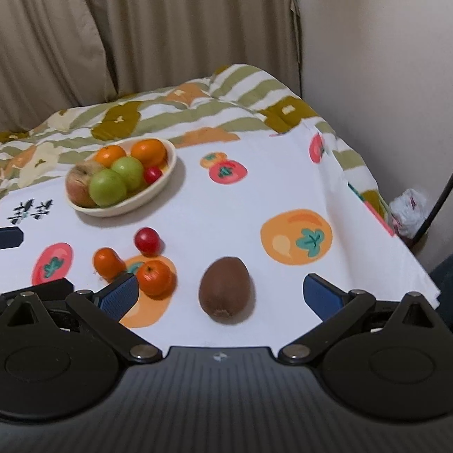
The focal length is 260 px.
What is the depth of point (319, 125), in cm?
71.2
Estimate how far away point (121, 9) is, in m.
0.937
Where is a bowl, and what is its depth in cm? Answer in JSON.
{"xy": [159, 186], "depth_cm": 35.5}
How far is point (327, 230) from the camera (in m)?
0.299
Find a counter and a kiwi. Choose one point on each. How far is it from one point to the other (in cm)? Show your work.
Counter: pixel (250, 208), depth ≈ 34.2 cm
Kiwi: pixel (225, 291), depth ≈ 22.7 cm
Difference in the image plane ≈ 8.4 cm
Depth difference = 34.2 - 22.7 = 11.5 cm
Total distance = sqrt(difference in the image plane^2 + depth difference^2) = sqrt(8.4^2 + 11.5^2) = 14.2 cm
